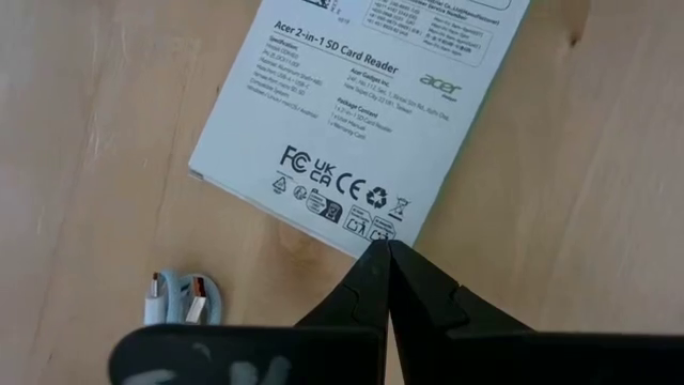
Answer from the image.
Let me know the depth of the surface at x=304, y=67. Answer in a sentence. Looking through the camera, the surface at x=304, y=67 is about 0.12 metres away.
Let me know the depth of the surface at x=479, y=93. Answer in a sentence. Looking through the camera, the surface at x=479, y=93 is about 0.11 metres away.
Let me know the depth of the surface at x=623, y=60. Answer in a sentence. Looking through the camera, the surface at x=623, y=60 is about 0.12 metres away.
